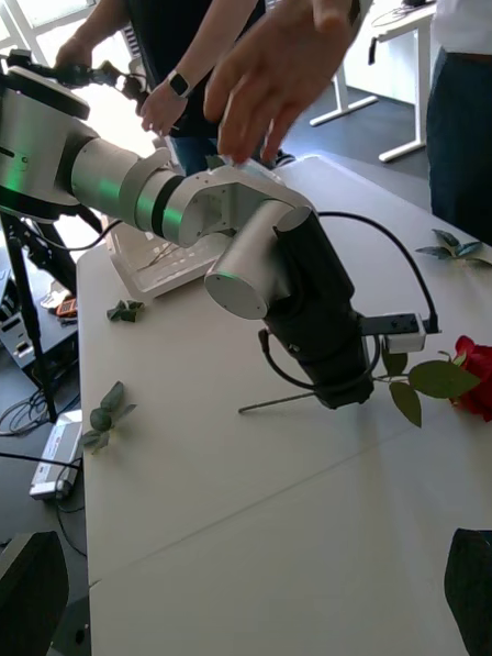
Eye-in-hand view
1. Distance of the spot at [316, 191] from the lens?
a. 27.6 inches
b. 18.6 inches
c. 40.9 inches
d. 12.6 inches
c. 40.9 inches
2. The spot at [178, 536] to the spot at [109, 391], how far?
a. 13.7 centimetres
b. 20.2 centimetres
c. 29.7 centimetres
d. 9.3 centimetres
c. 29.7 centimetres
